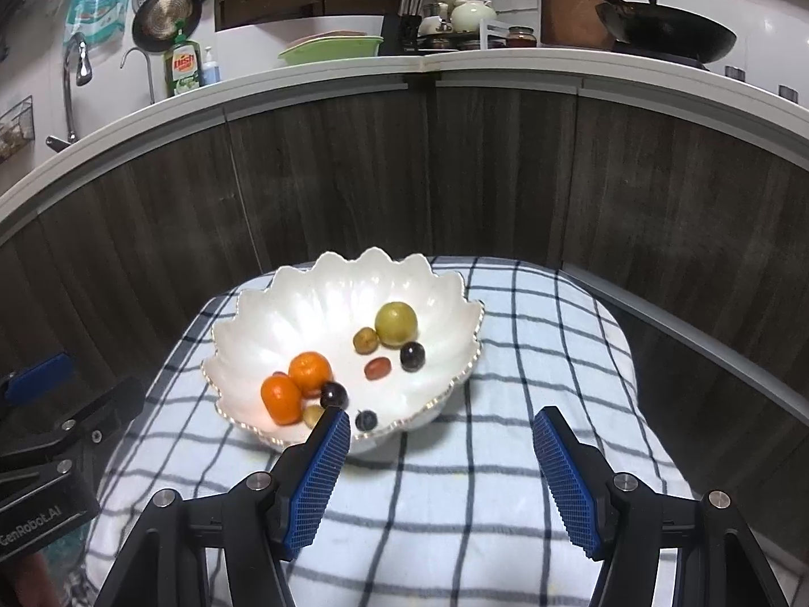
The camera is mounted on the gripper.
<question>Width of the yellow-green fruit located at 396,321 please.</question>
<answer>about 4.5 centimetres</answer>
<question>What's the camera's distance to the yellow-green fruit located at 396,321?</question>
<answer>about 36.3 centimetres</answer>
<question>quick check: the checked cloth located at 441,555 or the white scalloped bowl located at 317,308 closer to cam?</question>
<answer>the checked cloth</answer>
